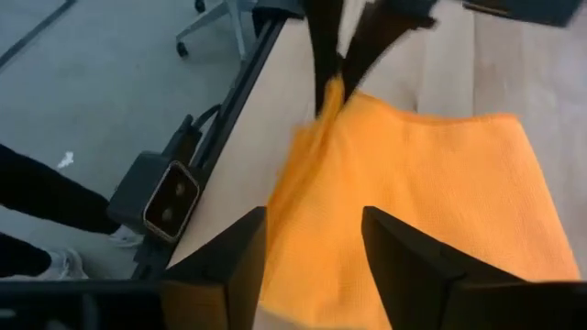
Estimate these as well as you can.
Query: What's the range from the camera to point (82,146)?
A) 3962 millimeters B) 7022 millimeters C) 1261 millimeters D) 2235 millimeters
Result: C)
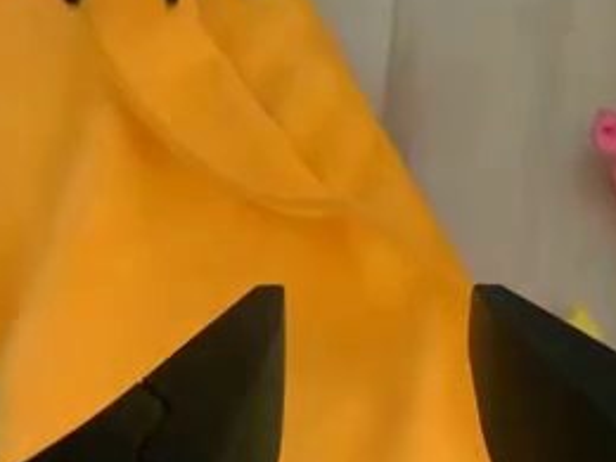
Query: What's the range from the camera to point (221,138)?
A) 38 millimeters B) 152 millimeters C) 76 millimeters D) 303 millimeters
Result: D)
